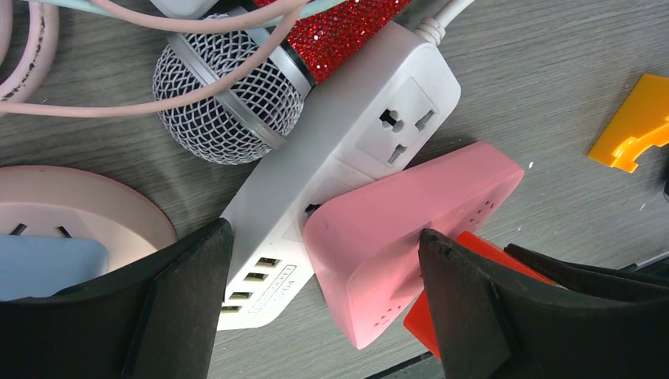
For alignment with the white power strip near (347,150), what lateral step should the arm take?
8 mm to the right
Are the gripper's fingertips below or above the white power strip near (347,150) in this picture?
below
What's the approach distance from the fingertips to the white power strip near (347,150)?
around 17 mm
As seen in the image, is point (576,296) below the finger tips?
yes
